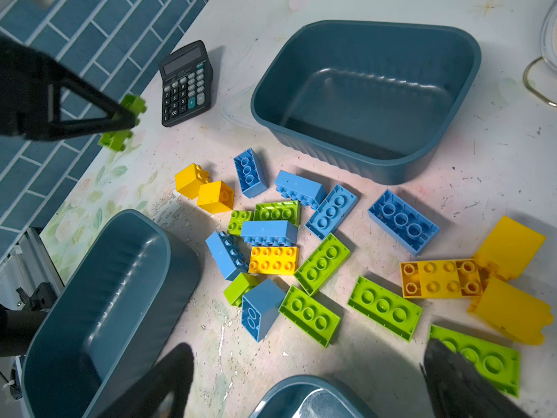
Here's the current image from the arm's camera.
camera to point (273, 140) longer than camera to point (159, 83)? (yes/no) No.
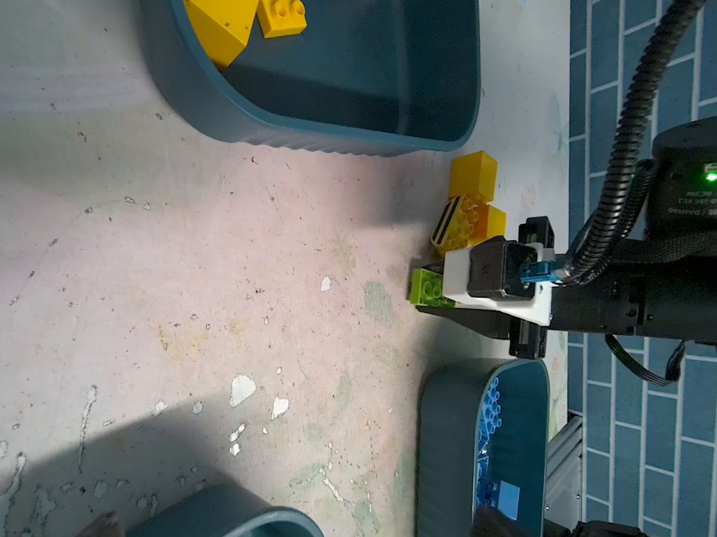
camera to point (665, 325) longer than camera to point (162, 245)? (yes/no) Yes.
